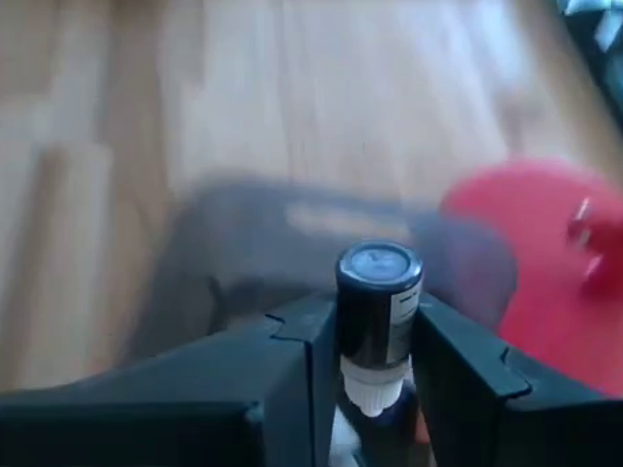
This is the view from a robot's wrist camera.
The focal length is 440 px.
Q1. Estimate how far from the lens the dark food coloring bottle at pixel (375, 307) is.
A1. About 89 millimetres from the camera.

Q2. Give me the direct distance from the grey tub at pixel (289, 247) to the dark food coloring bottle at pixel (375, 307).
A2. 172 millimetres

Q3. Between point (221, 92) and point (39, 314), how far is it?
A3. The distance is about 179 millimetres.

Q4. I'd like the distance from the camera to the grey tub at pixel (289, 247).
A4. Somewhere near 259 millimetres.

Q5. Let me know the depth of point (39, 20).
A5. About 333 millimetres from the camera.

